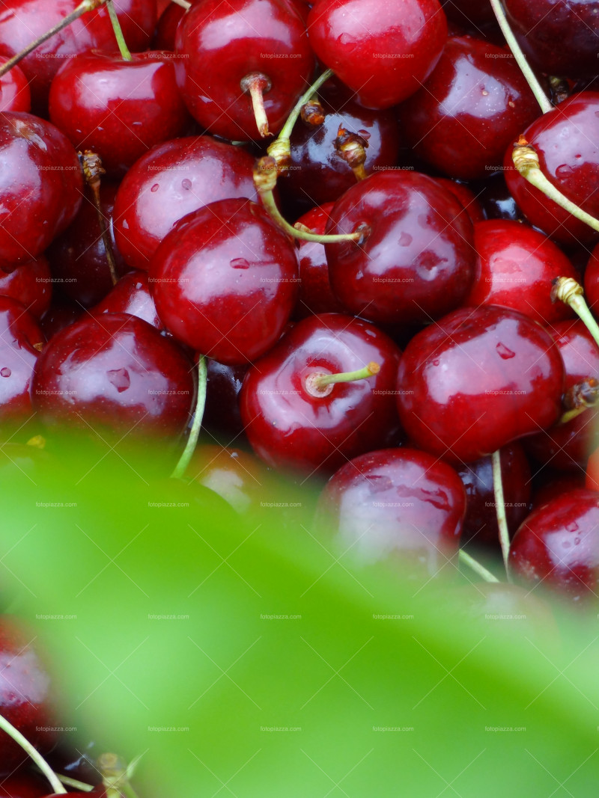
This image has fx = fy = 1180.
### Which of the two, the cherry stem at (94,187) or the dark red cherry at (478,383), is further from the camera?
the cherry stem

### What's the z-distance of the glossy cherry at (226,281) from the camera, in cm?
18.0cm

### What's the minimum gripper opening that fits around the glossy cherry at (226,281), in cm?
2.3cm

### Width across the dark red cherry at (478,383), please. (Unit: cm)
2.5cm

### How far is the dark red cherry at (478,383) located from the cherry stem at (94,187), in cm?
8.0cm

